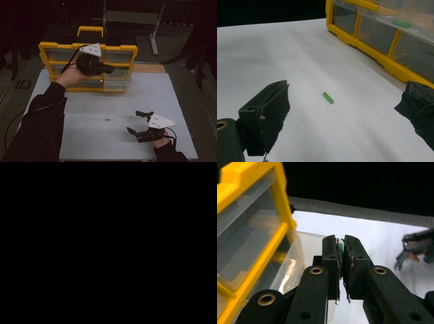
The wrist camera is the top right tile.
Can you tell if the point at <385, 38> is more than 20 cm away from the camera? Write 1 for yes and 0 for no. 1
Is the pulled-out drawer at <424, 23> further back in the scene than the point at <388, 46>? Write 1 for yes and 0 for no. 0
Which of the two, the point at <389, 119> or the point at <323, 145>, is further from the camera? point at <389, 119>
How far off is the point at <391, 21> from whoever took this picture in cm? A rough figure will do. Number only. 21
